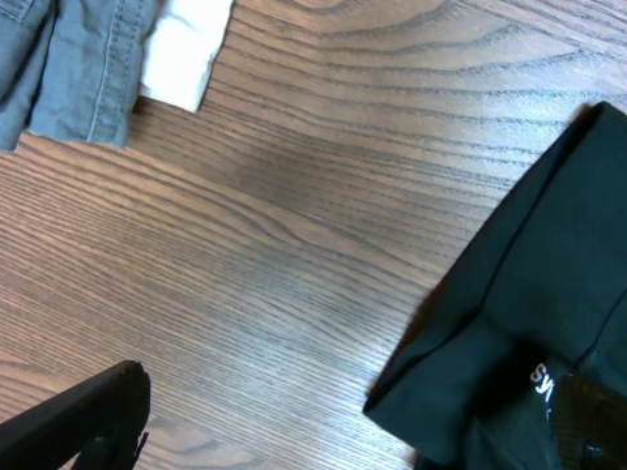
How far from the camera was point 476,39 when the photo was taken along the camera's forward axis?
0.19 metres

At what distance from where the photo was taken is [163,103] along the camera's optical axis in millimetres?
230

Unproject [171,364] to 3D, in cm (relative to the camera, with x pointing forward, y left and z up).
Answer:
(27.0, 8.6, -8.0)

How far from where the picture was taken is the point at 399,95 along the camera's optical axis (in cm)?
20.3

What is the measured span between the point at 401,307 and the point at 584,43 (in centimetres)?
15.4

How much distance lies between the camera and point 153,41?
20.4 cm

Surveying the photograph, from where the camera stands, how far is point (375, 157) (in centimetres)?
21.3

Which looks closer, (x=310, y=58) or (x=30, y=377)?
(x=310, y=58)

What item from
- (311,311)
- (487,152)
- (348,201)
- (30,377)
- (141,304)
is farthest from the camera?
(30,377)

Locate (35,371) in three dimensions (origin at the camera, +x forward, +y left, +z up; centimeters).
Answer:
(29.5, 18.1, -9.0)

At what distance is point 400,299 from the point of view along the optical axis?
22.8 cm

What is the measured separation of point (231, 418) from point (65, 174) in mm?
175

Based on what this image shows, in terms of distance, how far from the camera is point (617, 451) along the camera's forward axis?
0.07 meters

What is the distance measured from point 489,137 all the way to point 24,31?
199 mm

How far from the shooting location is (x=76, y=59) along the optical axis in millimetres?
185

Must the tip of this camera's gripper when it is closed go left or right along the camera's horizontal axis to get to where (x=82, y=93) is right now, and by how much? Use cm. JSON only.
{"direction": "left", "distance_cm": 10.6}

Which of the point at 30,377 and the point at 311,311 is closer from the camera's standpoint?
the point at 311,311

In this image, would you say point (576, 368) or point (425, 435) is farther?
point (425, 435)

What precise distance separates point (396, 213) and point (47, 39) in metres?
0.17

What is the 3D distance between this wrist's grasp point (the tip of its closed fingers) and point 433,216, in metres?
0.14

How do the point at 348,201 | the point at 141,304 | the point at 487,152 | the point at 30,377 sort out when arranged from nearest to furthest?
the point at 487,152
the point at 348,201
the point at 141,304
the point at 30,377

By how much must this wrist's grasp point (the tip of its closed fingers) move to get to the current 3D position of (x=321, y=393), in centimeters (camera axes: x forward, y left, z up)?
(15.8, 0.3, -6.1)

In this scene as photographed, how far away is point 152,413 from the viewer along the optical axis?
283 millimetres

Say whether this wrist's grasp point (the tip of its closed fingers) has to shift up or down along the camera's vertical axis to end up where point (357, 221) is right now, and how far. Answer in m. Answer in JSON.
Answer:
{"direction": "up", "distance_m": 0.041}

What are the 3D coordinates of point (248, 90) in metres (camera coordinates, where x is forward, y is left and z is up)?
(0.218, 0.032, 0.073)

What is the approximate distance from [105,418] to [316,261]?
0.16 m

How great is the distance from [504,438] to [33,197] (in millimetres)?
290
